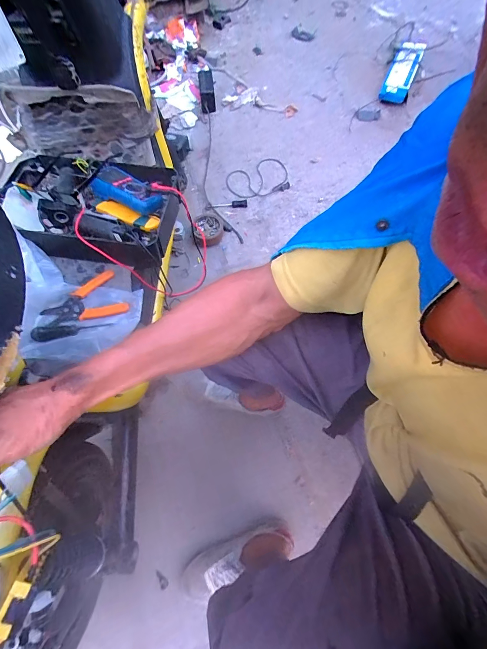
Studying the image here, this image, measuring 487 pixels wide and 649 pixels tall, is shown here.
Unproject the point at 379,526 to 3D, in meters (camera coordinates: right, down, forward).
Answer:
(0.174, 0.257, 0.426)

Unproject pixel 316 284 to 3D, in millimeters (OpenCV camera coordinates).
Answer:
(78, -44, 351)

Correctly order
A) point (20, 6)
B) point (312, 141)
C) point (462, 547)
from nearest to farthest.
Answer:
point (462, 547), point (20, 6), point (312, 141)

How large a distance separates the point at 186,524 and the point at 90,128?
3.041ft

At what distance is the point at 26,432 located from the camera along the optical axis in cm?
29.8

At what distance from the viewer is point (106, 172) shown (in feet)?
2.067

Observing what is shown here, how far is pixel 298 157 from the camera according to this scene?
1.223m

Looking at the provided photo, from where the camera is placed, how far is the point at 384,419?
1.488 feet

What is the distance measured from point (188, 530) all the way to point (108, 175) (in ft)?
2.675

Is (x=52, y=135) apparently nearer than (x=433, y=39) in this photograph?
Yes

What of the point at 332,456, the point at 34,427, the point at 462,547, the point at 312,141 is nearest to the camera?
the point at 34,427

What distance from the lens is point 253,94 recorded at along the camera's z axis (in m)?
1.330

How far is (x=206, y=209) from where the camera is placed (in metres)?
1.121

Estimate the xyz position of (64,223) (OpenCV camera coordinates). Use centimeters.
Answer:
(-36.8, -20.8, 65.1)

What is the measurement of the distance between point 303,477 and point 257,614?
1.625ft

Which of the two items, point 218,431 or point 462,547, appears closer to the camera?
point 462,547

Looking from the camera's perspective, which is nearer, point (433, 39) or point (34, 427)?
point (34, 427)

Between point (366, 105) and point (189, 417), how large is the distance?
53.89 inches

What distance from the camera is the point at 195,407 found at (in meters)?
0.858

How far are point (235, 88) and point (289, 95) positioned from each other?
235 mm

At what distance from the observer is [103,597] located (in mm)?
724

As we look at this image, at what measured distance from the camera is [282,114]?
1.287m

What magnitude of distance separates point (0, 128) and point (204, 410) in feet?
4.364
